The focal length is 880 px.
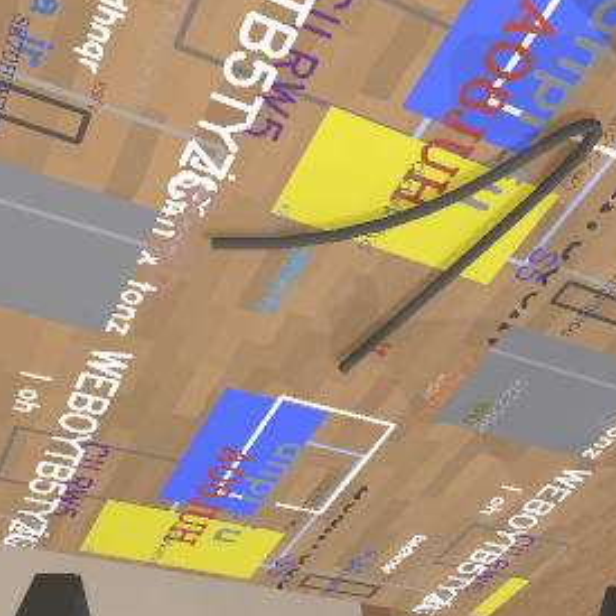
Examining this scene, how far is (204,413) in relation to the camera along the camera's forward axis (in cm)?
47.7

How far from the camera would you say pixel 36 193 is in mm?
368

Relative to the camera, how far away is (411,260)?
1.342 ft

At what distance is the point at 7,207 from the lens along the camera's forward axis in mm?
372

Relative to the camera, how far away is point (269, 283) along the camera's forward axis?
0.41m

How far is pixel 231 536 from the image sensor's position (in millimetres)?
564

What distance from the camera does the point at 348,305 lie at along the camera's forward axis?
427 mm

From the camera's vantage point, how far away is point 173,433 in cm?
48.7
